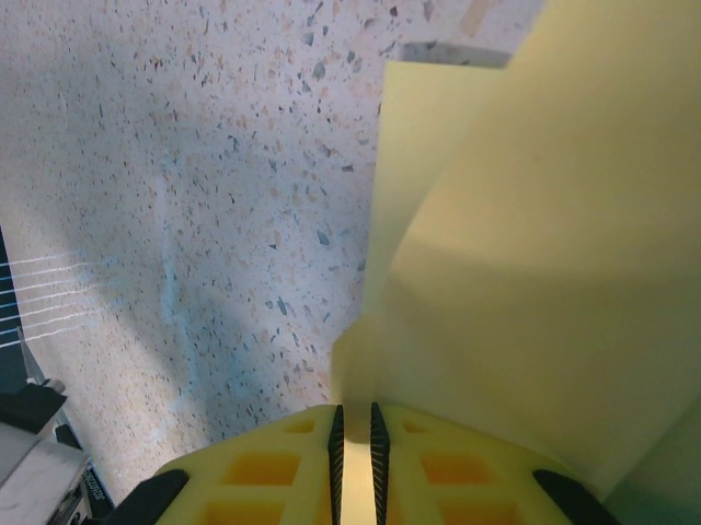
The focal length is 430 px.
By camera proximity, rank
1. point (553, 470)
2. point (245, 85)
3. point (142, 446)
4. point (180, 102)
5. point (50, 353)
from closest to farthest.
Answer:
point (553, 470) → point (245, 85) → point (180, 102) → point (142, 446) → point (50, 353)

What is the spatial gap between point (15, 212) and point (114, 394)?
9.72 inches

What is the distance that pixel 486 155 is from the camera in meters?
0.063

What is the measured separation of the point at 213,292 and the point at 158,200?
4.5cm

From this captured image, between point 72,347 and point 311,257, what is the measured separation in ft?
1.043

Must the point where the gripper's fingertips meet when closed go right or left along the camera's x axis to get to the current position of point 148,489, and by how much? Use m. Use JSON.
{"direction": "left", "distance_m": 0.029}

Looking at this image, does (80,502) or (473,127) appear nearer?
(473,127)

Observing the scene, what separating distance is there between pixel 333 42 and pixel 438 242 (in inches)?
1.78

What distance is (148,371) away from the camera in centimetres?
20.7

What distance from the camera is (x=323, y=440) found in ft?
0.234

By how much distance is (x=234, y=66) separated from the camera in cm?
10.8

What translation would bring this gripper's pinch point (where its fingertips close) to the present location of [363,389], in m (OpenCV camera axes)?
(0.001, -0.007, 0.002)

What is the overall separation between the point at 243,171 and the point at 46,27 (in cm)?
18.5

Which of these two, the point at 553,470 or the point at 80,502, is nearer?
the point at 553,470

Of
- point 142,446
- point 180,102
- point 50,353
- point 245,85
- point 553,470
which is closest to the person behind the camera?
point 553,470

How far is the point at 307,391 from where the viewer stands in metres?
0.114

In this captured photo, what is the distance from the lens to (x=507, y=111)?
60 millimetres

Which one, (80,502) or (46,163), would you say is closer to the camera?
(80,502)

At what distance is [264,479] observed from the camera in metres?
0.071

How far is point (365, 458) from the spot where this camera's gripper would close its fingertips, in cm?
1.2

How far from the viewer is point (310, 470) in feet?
0.203

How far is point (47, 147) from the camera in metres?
0.262

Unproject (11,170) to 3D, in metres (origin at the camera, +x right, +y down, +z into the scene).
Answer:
(-0.296, -0.084, 0.368)

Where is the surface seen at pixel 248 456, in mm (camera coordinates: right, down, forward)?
(-17, 30, 68)

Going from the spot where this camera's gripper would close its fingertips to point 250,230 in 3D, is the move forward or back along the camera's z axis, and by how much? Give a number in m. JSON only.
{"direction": "forward", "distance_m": 0.025}

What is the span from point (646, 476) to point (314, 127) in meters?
0.083

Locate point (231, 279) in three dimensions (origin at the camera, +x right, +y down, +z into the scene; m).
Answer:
(-0.037, 0.004, 0.130)
